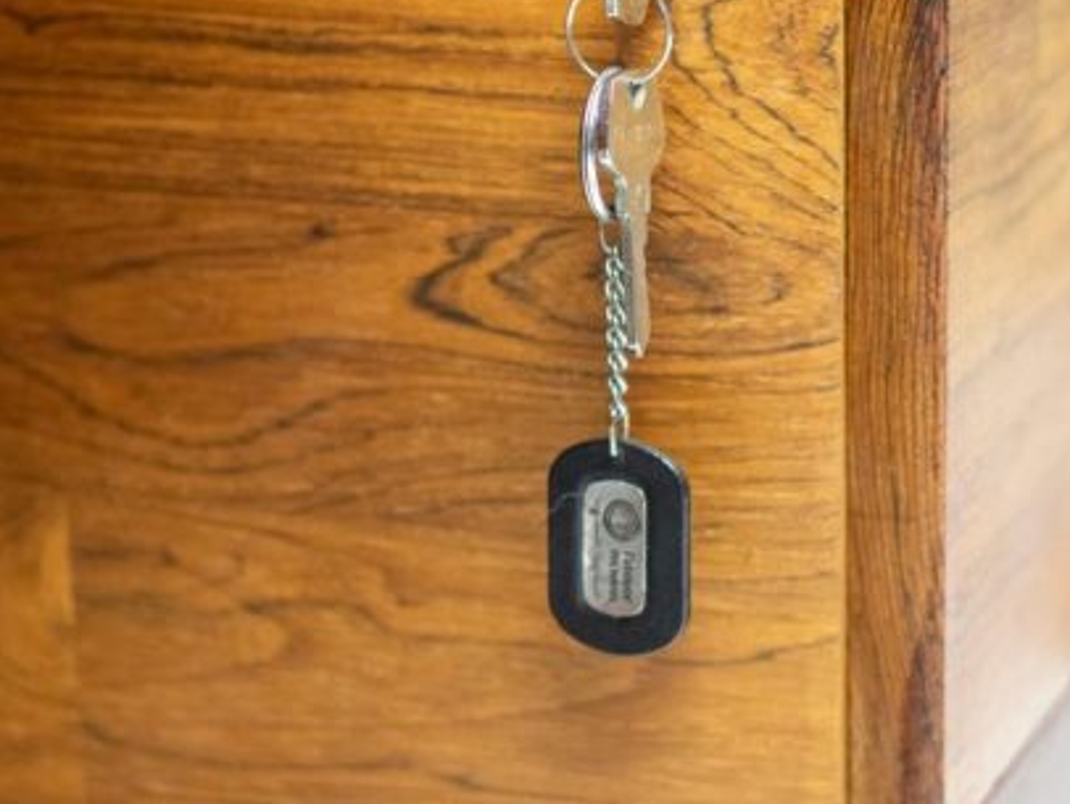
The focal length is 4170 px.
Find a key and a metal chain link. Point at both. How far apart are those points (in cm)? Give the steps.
Key: at (633, 188), depth ~ 80.1 cm
Metal chain link: at (615, 341), depth ~ 81.5 cm
Gap across the image ~ 3.0 cm
Depth gap = 81.5 - 80.1 = 1.4 cm
Total distance = sqrt(gap across the image**2 + depth gap**2) = sqrt(3.0**2 + 1.4**2) = 3.3 cm
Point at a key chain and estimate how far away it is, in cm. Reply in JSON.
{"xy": [618, 473], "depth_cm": 81.8}
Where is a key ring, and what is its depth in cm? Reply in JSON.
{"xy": [625, 72], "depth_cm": 80.3}
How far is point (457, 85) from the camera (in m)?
0.824
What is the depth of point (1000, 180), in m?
0.841
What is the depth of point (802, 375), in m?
0.818
